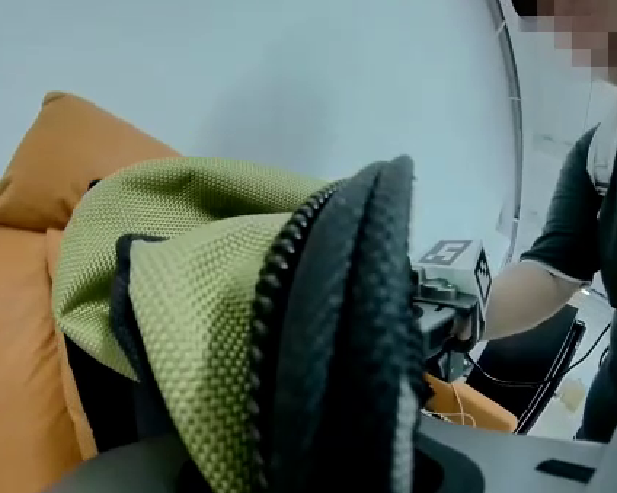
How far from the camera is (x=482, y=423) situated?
0.440 meters

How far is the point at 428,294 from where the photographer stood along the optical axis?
20.5cm

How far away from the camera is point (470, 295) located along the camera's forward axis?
0.605 ft

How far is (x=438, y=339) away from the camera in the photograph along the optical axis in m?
0.170

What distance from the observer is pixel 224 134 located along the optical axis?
368mm

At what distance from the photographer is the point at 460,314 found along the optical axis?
17.8 centimetres

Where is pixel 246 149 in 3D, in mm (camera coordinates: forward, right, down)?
(399, -113, -181)

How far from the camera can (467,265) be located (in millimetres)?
191

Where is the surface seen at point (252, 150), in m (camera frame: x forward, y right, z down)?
(0.407, -0.104, -0.181)

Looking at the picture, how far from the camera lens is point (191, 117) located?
12.82 inches

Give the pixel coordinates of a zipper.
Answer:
(277, 317)
